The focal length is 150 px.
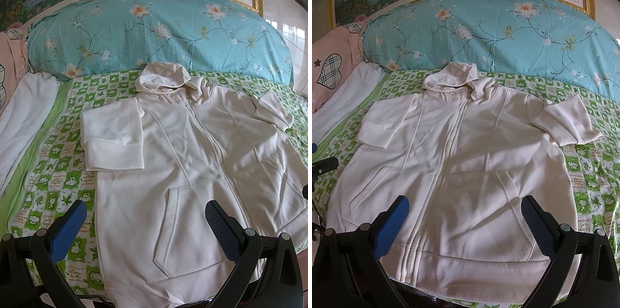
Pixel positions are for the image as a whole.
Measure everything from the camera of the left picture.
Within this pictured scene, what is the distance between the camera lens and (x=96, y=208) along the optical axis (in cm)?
22.2

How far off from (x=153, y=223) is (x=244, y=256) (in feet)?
0.59

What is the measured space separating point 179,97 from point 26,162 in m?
0.52

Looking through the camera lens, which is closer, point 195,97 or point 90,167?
point 90,167

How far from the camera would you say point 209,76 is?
52.3 cm

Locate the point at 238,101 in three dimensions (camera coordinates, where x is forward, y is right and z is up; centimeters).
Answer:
(42.9, 30.0, 18.6)

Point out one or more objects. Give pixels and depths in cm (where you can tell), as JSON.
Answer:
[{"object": "large teal floral pillow", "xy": [160, 37], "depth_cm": 43.9}, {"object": "folded white towel", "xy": [11, 132]}, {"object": "green patterned bedsheet", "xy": [58, 189], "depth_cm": 25.7}, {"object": "cream zip-up hoodie", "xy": [196, 171], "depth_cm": 28.7}]

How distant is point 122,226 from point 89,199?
88 mm

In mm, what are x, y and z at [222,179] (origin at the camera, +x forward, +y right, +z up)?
(271, 139, -51)

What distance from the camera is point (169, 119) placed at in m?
0.39

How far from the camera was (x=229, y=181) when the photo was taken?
0.27 m

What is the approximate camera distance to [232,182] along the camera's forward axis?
26.6 cm

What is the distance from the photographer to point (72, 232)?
0.07 metres

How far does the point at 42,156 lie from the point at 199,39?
70.8cm

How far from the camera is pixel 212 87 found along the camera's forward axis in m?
0.45

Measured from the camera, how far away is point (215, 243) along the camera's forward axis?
0.612ft

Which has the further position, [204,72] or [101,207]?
[204,72]

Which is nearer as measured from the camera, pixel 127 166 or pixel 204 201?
pixel 204 201
